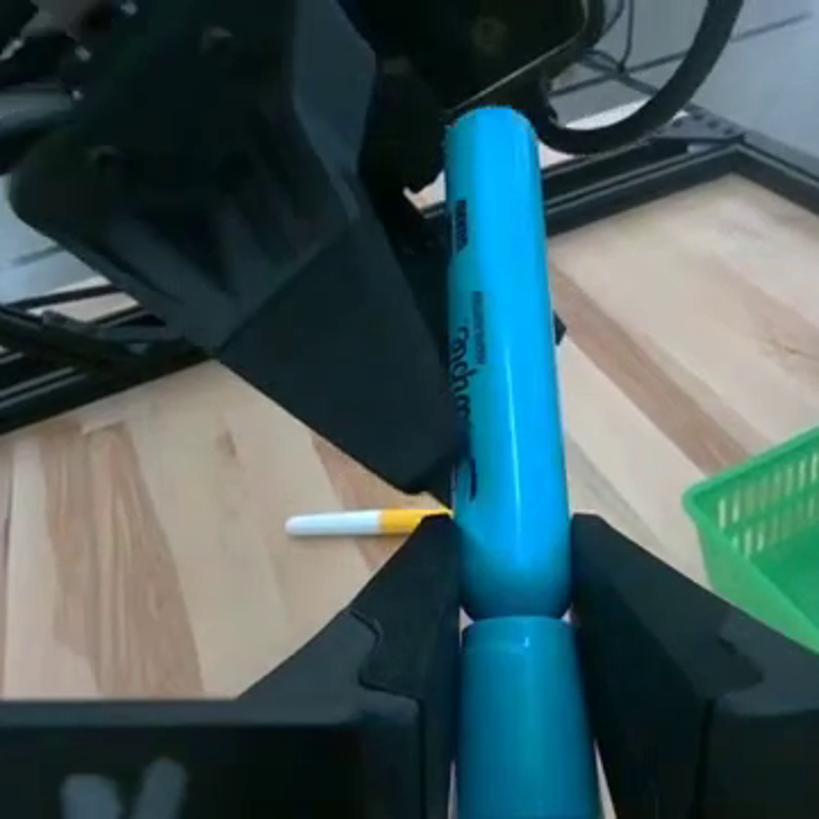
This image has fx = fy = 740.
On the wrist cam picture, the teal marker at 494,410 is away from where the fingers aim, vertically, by 1.9 cm up.
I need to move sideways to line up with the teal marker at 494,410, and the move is 0.3 cm to the left.
